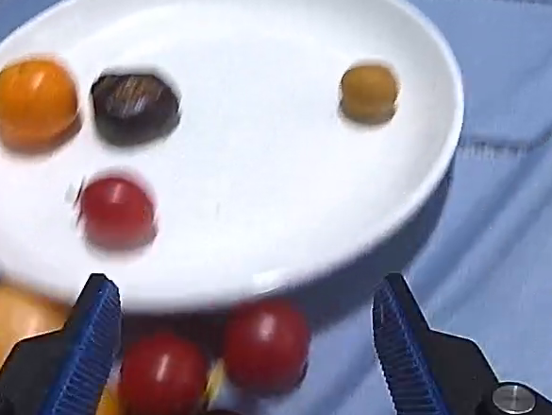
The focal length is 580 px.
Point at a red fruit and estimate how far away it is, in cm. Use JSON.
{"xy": [116, 210], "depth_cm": 22.5}
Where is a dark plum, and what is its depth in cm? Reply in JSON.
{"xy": [135, 106], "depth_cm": 27.6}
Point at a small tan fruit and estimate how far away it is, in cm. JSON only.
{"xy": [369, 92], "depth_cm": 27.1}
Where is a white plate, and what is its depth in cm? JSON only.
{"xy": [293, 25], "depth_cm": 34.3}
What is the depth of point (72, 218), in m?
0.25
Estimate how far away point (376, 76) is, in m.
0.27
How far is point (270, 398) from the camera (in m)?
0.19
